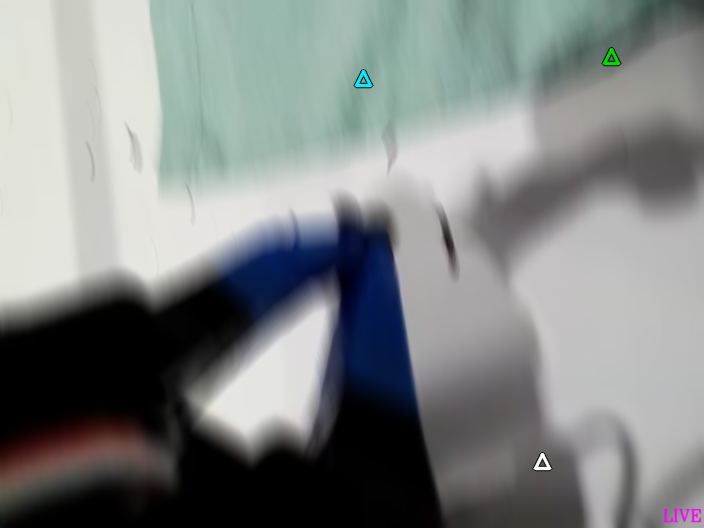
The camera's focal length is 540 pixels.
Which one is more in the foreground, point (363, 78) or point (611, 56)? point (611, 56)
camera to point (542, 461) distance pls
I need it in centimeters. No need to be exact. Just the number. 17
